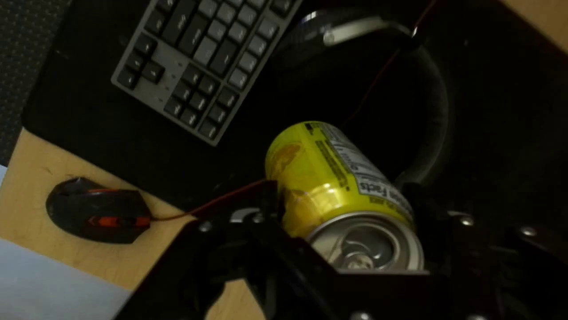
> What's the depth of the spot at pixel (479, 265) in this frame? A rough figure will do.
91 mm
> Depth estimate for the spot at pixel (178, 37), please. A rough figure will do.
334 mm
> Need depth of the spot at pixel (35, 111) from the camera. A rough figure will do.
359 mm
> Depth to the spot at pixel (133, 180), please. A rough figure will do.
385 mm
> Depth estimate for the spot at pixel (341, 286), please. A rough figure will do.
80 mm
